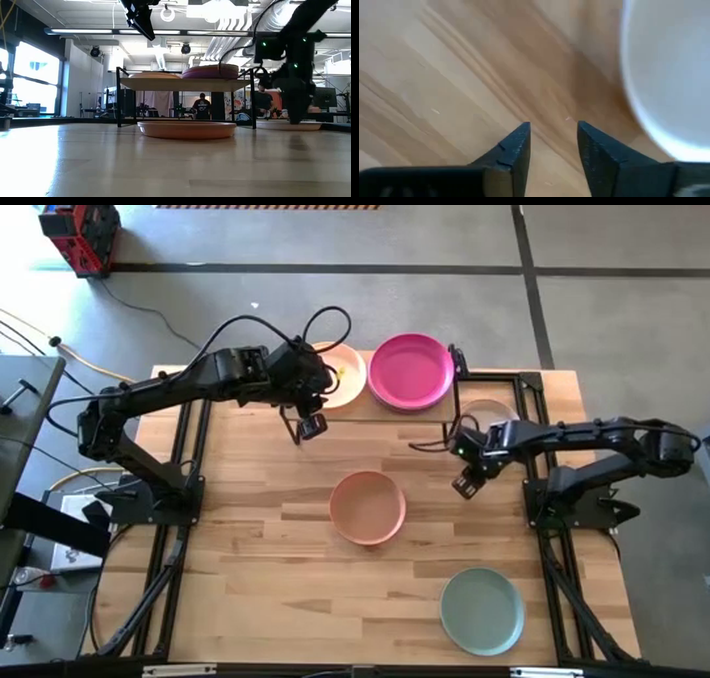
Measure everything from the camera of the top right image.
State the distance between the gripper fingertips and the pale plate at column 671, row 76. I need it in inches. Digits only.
3.7
